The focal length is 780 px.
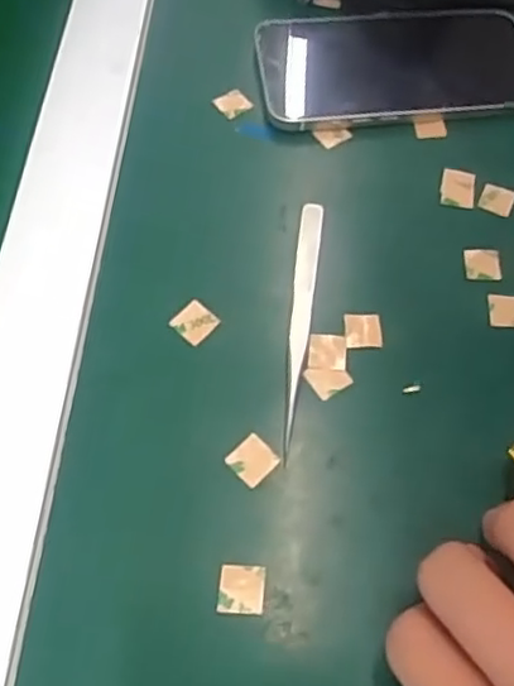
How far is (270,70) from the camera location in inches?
15.09

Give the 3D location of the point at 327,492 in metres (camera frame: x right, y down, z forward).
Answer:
(0.027, 0.054, 0.293)

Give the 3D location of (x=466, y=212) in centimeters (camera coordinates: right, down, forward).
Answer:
(9.9, -6.1, 35.3)

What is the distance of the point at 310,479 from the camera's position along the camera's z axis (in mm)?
295

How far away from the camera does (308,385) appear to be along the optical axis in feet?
1.024

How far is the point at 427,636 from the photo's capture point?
0.230 m

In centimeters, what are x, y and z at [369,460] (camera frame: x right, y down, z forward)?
(4.4, 4.4, 30.0)

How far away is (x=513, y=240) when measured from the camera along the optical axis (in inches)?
13.68

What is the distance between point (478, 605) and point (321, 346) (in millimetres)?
125

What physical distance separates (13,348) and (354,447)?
0.386 meters

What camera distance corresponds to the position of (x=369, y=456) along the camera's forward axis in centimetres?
30.0

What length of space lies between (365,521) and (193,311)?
4.26 inches

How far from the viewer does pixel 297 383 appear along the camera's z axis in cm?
31.1

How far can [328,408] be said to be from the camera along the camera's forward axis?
0.309 meters

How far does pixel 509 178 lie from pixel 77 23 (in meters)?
0.325

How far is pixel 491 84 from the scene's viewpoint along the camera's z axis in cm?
50.2
